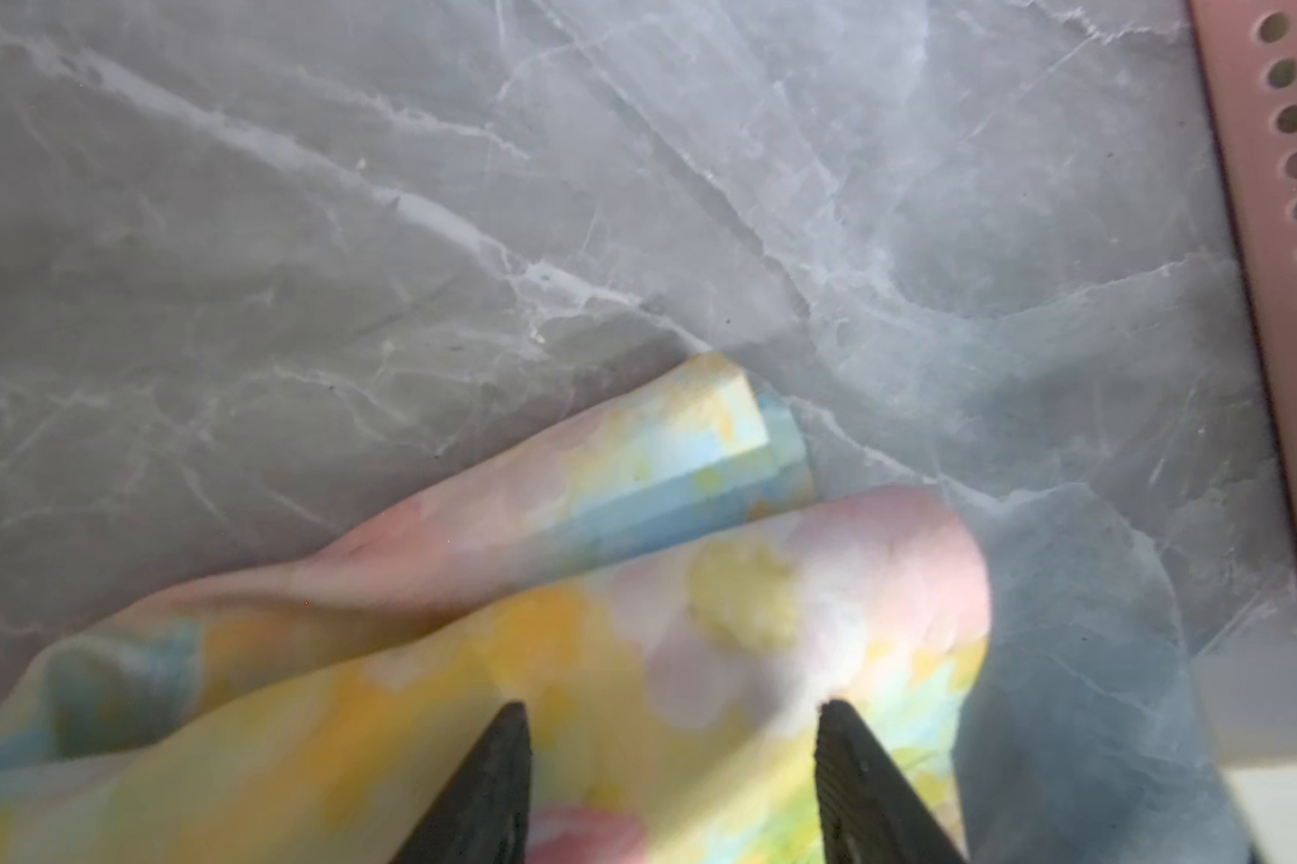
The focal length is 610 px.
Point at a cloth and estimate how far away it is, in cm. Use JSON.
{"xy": [198, 778], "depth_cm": 9.4}
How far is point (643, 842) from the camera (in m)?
0.097
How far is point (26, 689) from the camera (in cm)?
10.4
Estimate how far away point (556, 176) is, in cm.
14.5
